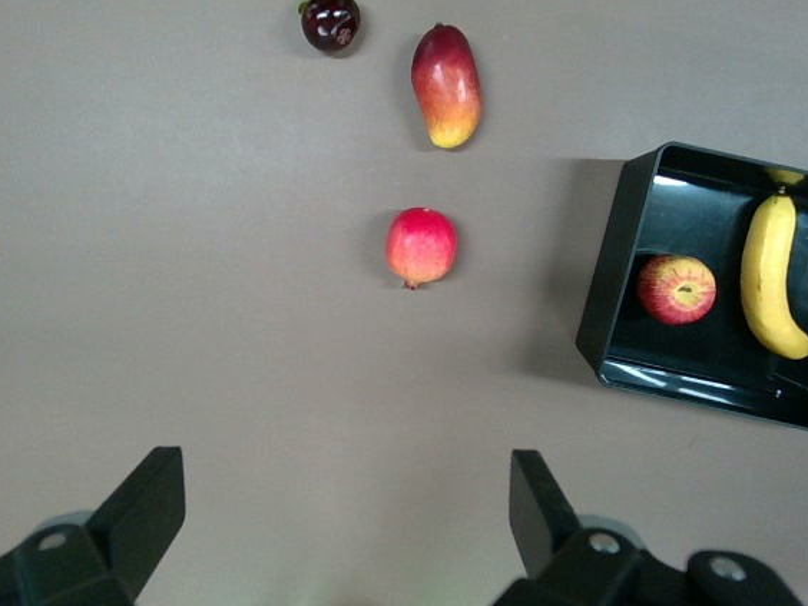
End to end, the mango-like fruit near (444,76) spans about 117 mm.
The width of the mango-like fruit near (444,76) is 63 mm.
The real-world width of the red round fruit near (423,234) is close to 72 mm.
